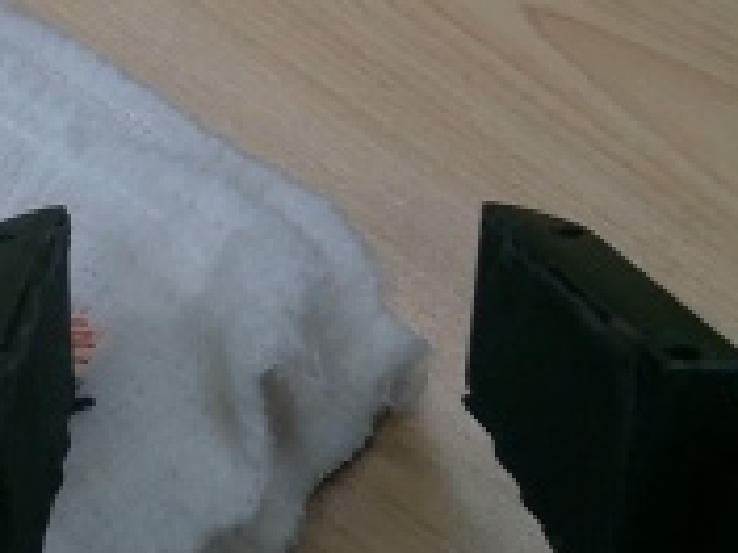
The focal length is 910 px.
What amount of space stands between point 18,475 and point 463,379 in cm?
7.3

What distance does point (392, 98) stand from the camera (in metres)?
0.145

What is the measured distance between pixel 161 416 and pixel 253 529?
18 millimetres

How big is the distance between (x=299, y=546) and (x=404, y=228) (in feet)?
0.156

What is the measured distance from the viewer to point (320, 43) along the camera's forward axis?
147mm

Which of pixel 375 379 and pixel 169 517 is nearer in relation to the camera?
pixel 169 517

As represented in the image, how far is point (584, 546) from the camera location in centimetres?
8.3

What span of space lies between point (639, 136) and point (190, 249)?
77mm

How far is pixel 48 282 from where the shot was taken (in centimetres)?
7.9

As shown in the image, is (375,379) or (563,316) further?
(375,379)

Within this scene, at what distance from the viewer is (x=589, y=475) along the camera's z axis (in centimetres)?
8.2

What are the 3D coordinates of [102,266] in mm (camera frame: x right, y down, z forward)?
(-30, -1, 100)

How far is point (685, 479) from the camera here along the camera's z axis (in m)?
0.077

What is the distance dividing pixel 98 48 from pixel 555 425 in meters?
0.093

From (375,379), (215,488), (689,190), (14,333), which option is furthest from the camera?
(689,190)

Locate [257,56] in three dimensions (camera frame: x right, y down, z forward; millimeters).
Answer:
(-18, -35, 144)

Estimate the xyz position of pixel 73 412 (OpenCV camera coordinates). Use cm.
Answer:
(-3.0, 1.4, 9.0)

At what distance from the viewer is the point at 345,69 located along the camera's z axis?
146 mm

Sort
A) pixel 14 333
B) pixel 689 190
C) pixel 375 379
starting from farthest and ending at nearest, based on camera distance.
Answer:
pixel 689 190, pixel 375 379, pixel 14 333

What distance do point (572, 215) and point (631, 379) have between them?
7.0 centimetres

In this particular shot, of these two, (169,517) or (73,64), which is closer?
(169,517)

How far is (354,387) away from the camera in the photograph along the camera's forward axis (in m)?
0.121

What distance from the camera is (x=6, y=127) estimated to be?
12.2 cm
